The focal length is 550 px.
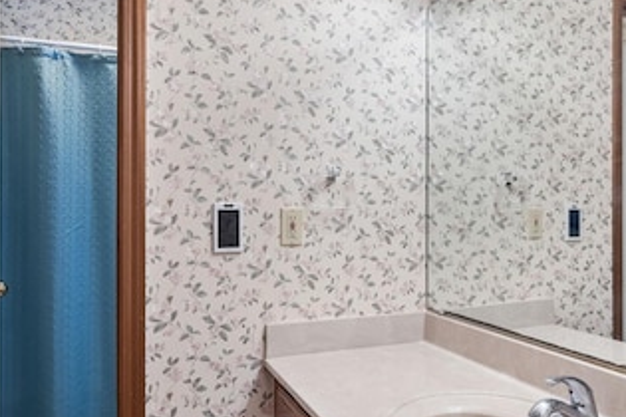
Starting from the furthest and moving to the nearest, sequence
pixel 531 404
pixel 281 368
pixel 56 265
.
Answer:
pixel 56 265, pixel 281 368, pixel 531 404

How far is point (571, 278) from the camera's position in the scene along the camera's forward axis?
1275 millimetres

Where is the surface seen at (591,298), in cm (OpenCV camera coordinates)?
(66, 21, 122)

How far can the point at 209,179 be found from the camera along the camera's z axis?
5.12ft

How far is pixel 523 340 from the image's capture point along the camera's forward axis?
131cm

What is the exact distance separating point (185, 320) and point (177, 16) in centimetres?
82

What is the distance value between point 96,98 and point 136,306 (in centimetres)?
142

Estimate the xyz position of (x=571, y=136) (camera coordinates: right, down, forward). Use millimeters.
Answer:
(636, -177, 1280)

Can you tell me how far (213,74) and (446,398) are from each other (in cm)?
105

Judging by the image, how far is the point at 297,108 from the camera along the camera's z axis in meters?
1.64

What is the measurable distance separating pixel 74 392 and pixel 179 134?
155 centimetres

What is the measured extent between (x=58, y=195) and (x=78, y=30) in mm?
928

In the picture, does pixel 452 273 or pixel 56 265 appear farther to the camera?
pixel 56 265

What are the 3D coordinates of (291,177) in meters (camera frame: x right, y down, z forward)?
(-0.05, -0.09, 1.63)

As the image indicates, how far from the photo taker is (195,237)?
60.7 inches

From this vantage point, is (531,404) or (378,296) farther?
(378,296)

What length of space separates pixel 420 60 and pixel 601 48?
0.67 m

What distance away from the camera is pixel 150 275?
1.49m

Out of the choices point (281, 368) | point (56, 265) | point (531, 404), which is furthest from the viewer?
point (56, 265)

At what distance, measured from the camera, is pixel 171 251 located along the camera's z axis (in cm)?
152

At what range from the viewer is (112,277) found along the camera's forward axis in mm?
2583

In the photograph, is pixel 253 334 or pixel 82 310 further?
pixel 82 310

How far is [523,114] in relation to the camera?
1441mm
